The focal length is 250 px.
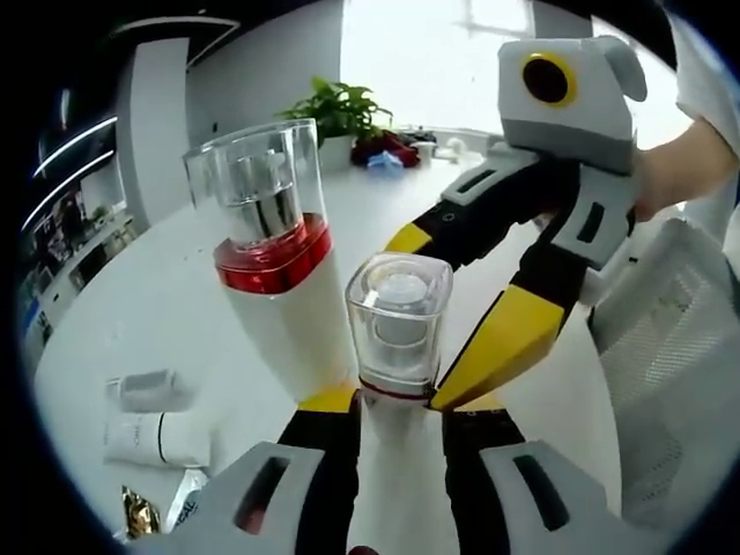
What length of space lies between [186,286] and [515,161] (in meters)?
0.406

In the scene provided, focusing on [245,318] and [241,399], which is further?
[241,399]

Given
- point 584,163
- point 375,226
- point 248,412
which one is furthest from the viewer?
point 375,226

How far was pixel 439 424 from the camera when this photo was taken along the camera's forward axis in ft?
0.473

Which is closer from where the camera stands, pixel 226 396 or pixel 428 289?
pixel 428 289

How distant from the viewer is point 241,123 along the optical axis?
6.053ft

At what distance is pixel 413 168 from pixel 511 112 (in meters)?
0.782

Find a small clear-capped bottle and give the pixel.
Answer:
(397,330)

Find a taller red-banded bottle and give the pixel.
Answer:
(272, 250)

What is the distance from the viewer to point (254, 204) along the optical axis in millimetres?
59

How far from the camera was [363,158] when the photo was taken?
0.828 metres

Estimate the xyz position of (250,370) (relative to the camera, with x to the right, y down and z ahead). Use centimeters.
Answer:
(-12.1, 7.2, 17.2)

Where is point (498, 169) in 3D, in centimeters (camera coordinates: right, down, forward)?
(5.6, -6.1, 11.1)

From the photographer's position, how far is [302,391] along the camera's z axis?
0.104 meters

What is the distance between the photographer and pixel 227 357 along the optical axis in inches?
7.04

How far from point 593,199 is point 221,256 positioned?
0.144m

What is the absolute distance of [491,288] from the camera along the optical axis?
0.260m

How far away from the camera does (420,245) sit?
0.103m

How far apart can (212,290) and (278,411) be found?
20.6 centimetres
